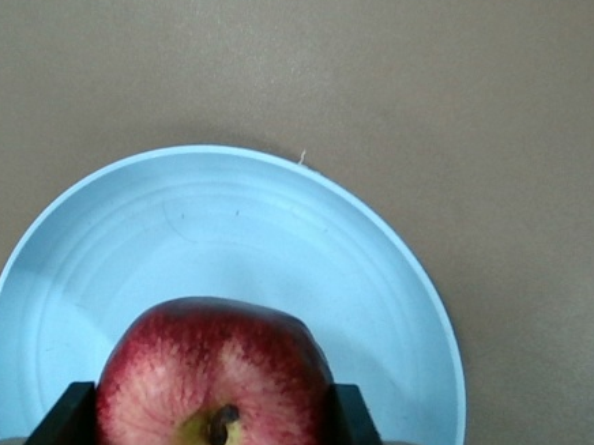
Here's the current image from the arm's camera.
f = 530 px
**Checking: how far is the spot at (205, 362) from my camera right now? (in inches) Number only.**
5.3

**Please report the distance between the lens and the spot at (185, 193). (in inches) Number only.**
8.6

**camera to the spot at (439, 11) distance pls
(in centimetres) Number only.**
21.3

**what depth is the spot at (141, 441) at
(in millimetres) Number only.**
130

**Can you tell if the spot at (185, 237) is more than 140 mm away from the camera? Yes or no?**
Yes

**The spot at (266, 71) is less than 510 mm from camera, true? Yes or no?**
Yes

